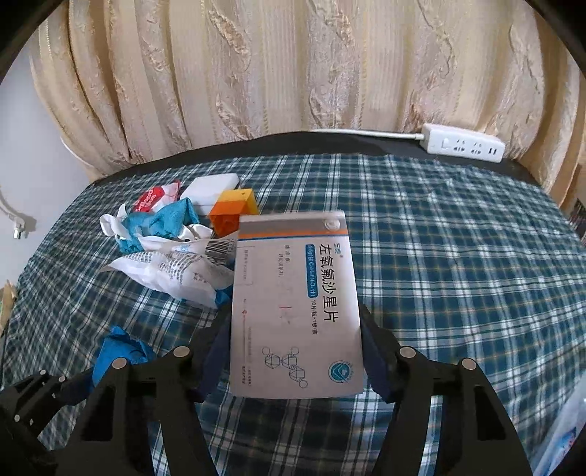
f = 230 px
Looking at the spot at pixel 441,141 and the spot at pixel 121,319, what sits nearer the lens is the spot at pixel 121,319.
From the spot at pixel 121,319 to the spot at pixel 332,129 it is thirty-nine centimetres.
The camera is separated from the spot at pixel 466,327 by twelve centimetres.
